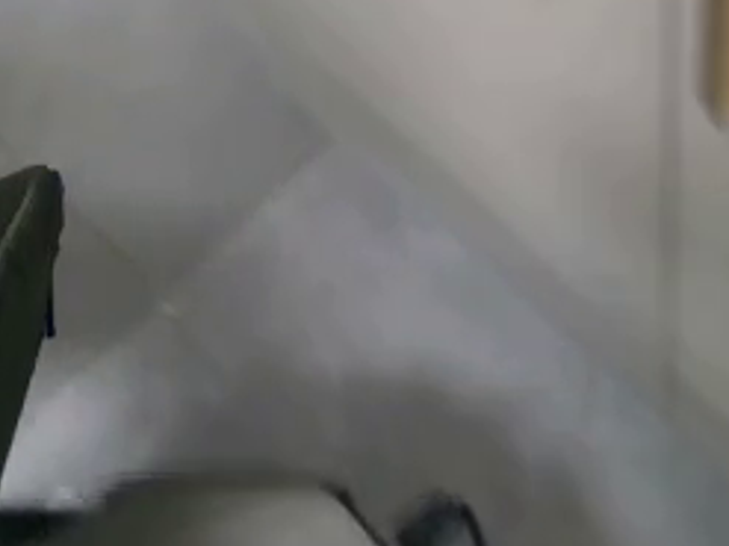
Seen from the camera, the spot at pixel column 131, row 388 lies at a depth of 37 inches.
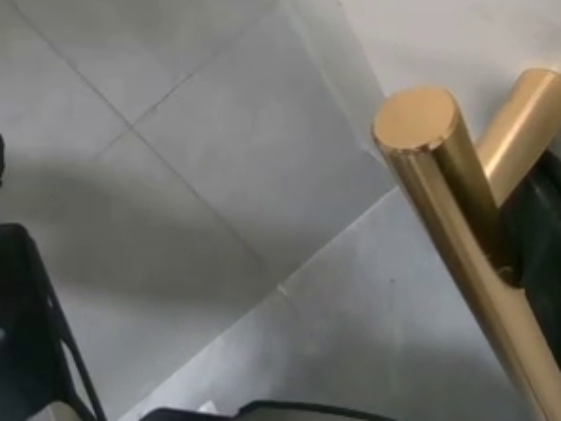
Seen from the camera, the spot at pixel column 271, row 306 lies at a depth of 37 inches.
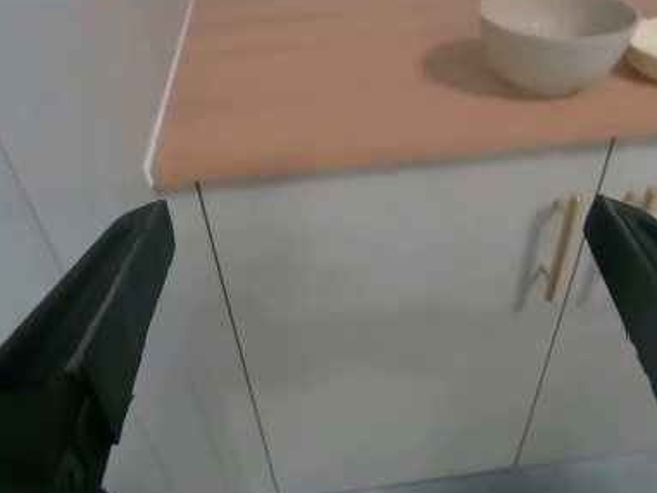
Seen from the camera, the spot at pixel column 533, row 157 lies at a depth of 18 inches.
